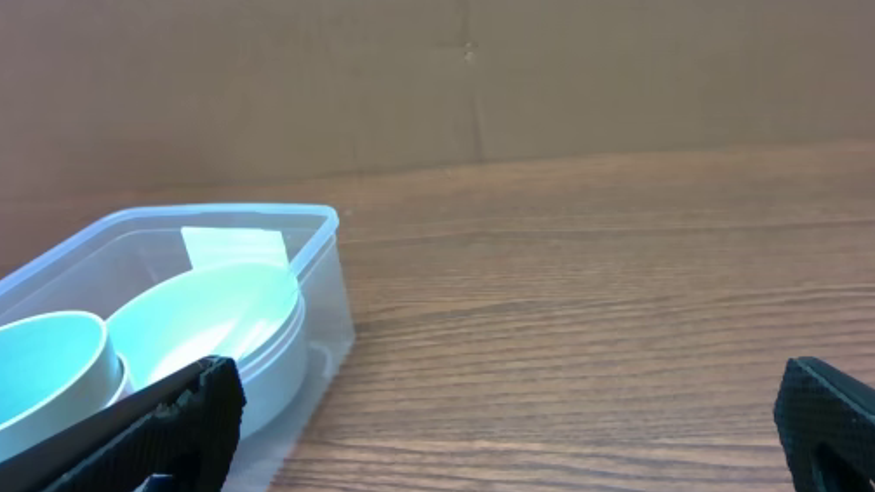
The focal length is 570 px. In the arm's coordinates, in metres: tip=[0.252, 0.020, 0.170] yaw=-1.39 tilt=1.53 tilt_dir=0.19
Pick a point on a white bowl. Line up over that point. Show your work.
White bowl: at (37, 376)
Spot straight below the gripper: below the picture
Gap right in the picture ≈ -0.218 m
Gap up in the picture ≈ 0.111 m
Picture right, in the arm's axes = (cos(yaw), sin(yaw)) = (cos(-1.39), sin(-1.39)) = (0.180, -0.984)
Picture up, in the arm's axes = (-sin(yaw), cos(yaw)) = (0.984, 0.180)
Move = gap right × picture right + gap up × picture up = -0.218 × (0.180, -0.984) + 0.111 × (0.984, 0.180) = (0.070, 0.234) m
Target = tip + move = (0.252, 0.020) + (0.070, 0.234) = (0.322, 0.254) m
Distance to move = √(0.070² + 0.234²) = 0.244 m
Lined up before moving (within 0.02 m)? 0.244 ≥ 0.02, so no
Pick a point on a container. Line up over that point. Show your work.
Container: at (148, 244)
Spot straight below the gripper: below the picture
Gap right in the picture ≈ -0.270 m
Gap up in the picture ≈ 0.266 m
Picture right, in the arm's axes = (cos(yaw), sin(yaw)) = (cos(-1.39), sin(-1.39)) = (0.180, -0.984)
Picture up, in the arm's axes = (-sin(yaw), cos(yaw)) = (0.984, 0.180)
Move = gap right × picture right + gap up × picture up = -0.270 × (0.180, -0.984) + 0.266 × (0.984, 0.180) = (0.213, 0.314) m
Target = tip + move = (0.252, 0.020) + (0.213, 0.314) = (0.465, 0.334) m
Distance to move = √(0.213² + 0.314²) = 0.379 m
Lined up before moving (within 0.02 m)? 0.379 ≥ 0.02, so no
